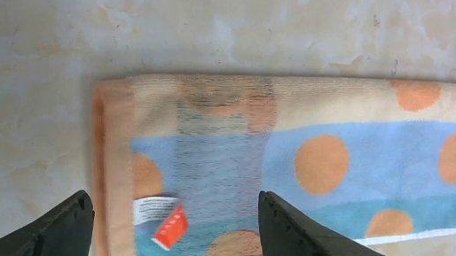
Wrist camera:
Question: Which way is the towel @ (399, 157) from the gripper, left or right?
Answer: right

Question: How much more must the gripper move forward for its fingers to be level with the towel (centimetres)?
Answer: 9.6

